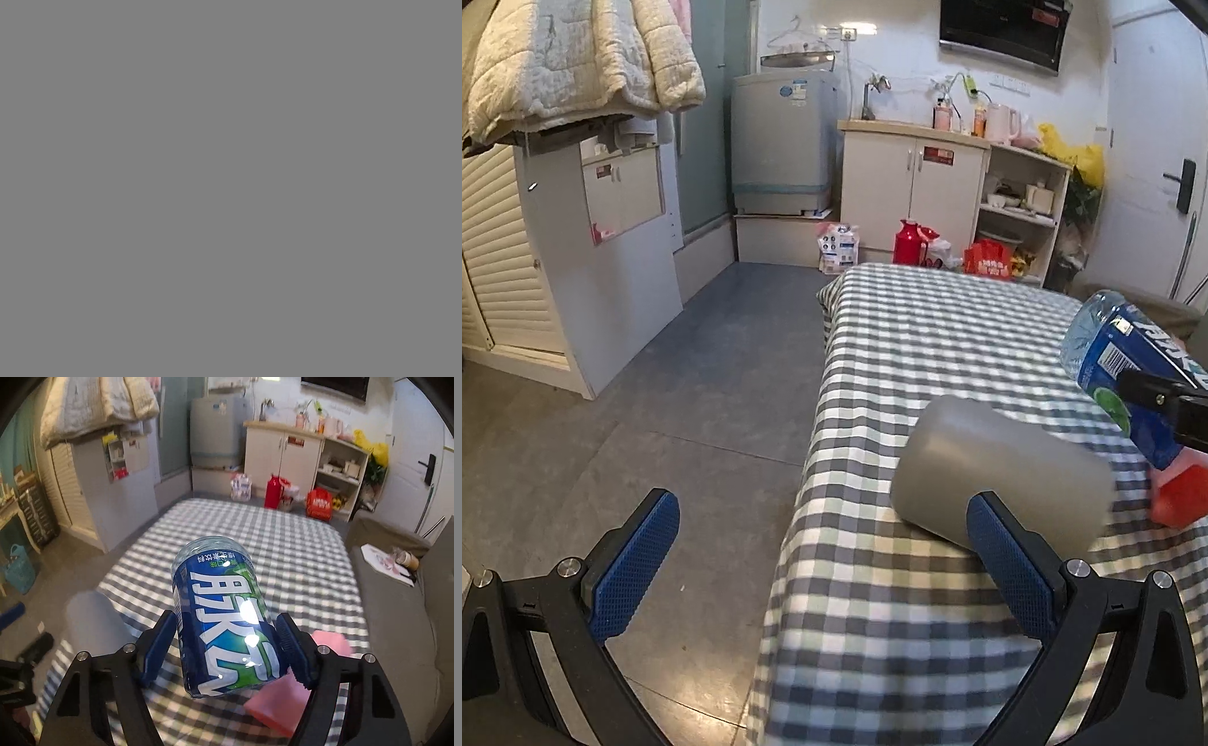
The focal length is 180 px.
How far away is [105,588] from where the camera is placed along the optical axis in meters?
0.22

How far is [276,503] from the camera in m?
1.36

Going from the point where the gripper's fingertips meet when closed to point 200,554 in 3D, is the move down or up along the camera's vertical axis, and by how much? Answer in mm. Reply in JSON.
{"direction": "up", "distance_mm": 45}

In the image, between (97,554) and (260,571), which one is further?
(97,554)

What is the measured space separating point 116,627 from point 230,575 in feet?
0.36

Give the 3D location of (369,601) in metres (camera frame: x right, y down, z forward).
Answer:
(0.504, 0.118, 0.456)

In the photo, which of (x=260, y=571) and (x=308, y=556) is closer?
(x=260, y=571)

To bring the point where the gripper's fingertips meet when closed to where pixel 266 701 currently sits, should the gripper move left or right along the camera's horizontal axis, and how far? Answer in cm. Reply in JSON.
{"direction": "right", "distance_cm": 2.8}

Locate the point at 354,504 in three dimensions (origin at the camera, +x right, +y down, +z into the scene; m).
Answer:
(1.424, -0.698, 1.482)

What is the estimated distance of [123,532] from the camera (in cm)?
112.6

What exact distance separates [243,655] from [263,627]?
21 millimetres

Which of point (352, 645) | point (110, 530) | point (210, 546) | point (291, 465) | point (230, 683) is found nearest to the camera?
point (230, 683)

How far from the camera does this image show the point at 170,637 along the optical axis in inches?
3.86

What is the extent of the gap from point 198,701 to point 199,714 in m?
0.01

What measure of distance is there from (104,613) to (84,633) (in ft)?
0.10

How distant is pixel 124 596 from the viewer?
210 mm

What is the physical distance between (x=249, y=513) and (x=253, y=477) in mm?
1463

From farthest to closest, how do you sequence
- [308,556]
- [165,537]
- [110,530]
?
[110,530]
[165,537]
[308,556]

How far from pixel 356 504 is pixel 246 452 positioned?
1311 millimetres

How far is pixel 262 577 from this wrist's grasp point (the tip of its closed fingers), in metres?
0.13

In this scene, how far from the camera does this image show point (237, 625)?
0.09 meters

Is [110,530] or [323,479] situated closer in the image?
[110,530]

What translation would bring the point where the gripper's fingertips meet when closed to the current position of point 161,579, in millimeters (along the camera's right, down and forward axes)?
(-93, -20, 106)

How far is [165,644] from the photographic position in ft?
0.29

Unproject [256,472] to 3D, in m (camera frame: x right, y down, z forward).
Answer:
(0.291, -0.942, 1.543)

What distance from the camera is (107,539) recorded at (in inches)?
39.79

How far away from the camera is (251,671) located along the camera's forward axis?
0.08 metres
